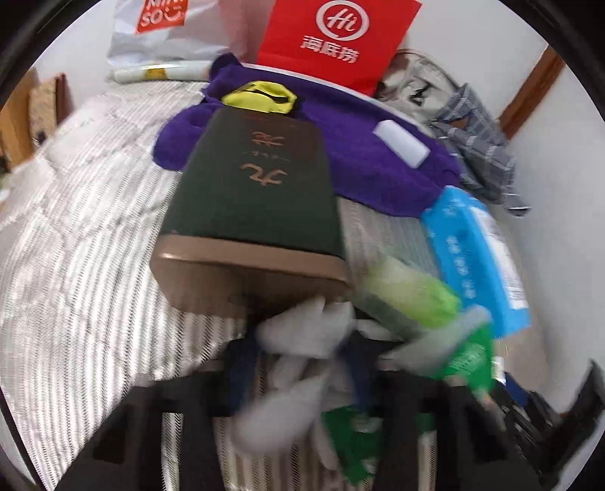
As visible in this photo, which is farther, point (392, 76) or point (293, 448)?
point (392, 76)

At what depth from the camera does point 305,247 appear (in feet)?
0.288

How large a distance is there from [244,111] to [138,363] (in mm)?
167

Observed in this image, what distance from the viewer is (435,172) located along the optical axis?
27.8cm

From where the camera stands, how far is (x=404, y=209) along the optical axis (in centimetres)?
21.8

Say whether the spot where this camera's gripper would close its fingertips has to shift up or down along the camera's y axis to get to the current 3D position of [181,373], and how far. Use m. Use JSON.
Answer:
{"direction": "down", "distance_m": 0.025}

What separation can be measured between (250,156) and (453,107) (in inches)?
18.45

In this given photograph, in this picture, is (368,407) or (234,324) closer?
(368,407)

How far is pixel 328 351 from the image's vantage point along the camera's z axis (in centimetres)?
9.8

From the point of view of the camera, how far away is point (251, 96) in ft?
0.629

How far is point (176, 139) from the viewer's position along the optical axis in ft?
0.472

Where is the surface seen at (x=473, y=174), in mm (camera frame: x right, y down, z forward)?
(333, -169, 329)

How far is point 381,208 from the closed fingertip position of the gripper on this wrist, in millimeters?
144

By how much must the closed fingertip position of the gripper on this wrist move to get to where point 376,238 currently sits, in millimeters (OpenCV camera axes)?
(69, -56, 68)

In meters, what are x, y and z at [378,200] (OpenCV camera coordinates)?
(0.075, -0.059, 0.207)

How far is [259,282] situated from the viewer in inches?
3.42

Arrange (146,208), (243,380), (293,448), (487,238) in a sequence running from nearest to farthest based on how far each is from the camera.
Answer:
(243,380)
(293,448)
(146,208)
(487,238)

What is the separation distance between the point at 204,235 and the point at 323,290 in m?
0.052

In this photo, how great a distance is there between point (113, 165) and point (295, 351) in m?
0.216

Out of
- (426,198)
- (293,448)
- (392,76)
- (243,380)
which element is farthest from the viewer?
(392,76)

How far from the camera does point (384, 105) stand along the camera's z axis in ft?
1.039

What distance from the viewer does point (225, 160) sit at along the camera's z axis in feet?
0.322

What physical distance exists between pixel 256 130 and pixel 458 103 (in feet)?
1.490

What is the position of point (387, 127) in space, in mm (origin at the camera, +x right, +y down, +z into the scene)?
(126, -193, 274)

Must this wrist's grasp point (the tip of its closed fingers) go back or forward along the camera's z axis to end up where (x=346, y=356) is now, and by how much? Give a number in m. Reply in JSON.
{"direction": "back", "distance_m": 0.036}

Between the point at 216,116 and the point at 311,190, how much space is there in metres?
0.083
